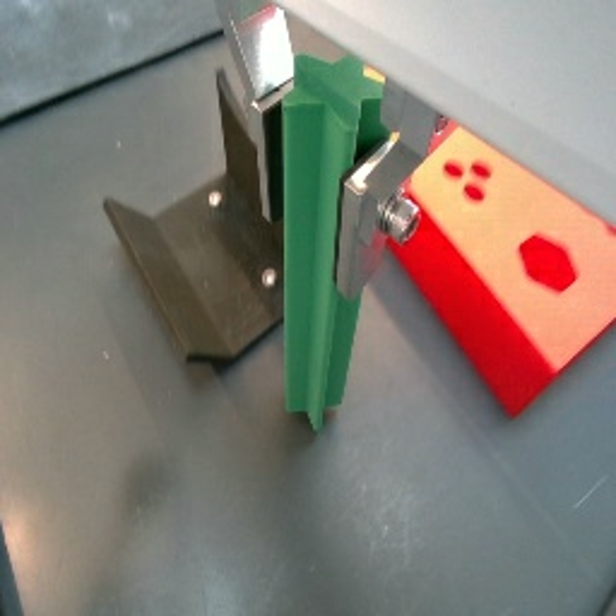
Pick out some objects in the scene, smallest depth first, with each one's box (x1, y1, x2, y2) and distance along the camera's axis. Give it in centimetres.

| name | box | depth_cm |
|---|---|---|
| red block with holes | [392, 128, 616, 416] | 22.6 |
| black metal bracket | [103, 72, 284, 361] | 27.7 |

